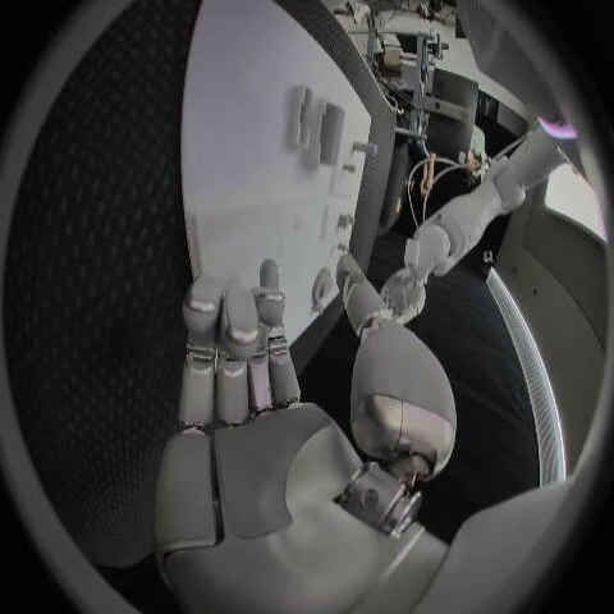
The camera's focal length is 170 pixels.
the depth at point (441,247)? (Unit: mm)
Around 301 millimeters.
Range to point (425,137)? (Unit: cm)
71.0 centimeters.
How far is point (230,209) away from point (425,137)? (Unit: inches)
Close to 49.6 inches.
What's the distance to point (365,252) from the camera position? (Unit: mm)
I'd say 606 millimeters.
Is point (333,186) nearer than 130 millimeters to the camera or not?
no
